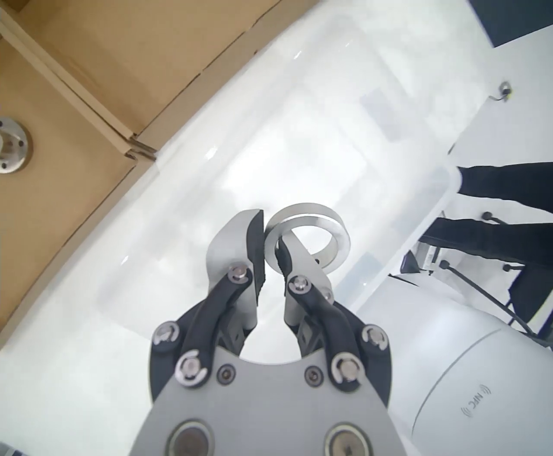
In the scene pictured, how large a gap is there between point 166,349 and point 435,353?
325 millimetres

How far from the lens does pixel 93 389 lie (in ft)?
0.847

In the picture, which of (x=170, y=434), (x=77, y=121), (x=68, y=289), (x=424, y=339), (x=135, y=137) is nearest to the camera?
(x=170, y=434)

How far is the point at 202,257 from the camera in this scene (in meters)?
0.254

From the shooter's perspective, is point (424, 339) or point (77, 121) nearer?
point (77, 121)

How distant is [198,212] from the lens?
0.798 ft

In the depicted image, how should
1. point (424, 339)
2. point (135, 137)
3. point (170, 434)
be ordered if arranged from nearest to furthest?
point (170, 434), point (135, 137), point (424, 339)

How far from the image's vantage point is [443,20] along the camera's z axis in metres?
0.259

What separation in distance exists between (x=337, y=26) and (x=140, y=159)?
0.911 ft

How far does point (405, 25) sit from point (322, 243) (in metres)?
0.318

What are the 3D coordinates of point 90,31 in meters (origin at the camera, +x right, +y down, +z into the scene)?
(-0.183, -0.203, 0.184)

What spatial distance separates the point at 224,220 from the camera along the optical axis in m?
0.251

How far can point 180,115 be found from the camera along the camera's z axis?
190 mm

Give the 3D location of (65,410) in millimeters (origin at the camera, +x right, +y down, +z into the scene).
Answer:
(-292, 256, 255)

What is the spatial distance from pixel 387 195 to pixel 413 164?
5.6cm

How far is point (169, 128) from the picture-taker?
7.58 inches

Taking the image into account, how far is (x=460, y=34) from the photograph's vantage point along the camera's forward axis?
26.8 cm

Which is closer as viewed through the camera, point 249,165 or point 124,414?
point 249,165

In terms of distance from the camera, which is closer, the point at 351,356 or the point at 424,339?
the point at 351,356

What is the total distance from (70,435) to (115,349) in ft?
0.614

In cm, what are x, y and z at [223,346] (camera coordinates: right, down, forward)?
(-1.6, 4.1, 7.2)

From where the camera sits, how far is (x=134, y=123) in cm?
21.1

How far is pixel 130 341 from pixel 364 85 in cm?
44.5
